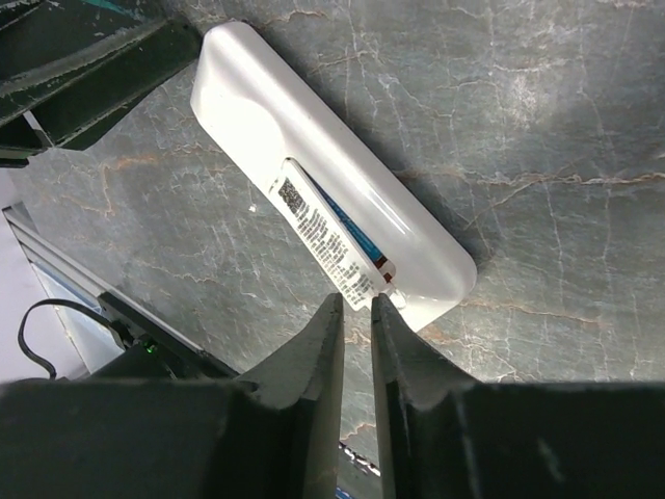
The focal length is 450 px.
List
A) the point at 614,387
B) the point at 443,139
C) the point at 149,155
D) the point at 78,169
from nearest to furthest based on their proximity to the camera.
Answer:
the point at 614,387 → the point at 443,139 → the point at 149,155 → the point at 78,169

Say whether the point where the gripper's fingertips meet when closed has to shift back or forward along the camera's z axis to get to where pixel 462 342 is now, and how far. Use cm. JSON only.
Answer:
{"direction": "forward", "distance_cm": 3.0}

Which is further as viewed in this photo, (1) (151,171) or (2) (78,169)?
(2) (78,169)

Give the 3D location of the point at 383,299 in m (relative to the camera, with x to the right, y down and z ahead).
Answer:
(0.016, 0.015, 0.136)

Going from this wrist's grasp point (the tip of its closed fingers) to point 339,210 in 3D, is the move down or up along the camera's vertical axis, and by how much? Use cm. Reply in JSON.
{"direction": "up", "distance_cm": 3.1}

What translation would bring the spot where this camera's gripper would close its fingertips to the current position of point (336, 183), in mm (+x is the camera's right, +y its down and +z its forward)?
(-7, -40, 4)

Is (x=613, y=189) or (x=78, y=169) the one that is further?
(x=78, y=169)

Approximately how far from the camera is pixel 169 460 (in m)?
0.032

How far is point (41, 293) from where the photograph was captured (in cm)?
63.1

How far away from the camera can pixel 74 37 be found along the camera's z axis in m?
0.152

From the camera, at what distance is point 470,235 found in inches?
6.00

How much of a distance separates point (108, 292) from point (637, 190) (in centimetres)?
45.3

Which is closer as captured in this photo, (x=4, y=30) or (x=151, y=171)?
(x=4, y=30)

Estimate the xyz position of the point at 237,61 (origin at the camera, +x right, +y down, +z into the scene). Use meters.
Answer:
(-0.033, -0.065, 0.159)

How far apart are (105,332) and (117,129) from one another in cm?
31.6

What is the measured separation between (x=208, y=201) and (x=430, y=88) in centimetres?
15.3

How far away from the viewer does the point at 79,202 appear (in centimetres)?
38.2

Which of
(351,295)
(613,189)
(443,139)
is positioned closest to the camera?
(613,189)

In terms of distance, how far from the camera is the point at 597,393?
3.3 cm

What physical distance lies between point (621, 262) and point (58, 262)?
55.1 centimetres

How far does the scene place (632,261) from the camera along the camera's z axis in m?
0.121

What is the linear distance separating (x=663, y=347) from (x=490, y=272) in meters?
0.056

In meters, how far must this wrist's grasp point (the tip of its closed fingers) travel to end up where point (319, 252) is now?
0.030

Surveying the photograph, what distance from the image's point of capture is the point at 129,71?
19.0cm

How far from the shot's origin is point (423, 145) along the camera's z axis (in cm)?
14.7

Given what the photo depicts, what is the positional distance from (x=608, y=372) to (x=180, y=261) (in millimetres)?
260

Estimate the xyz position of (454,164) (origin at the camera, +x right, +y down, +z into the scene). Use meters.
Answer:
(0.040, -0.027, 0.143)
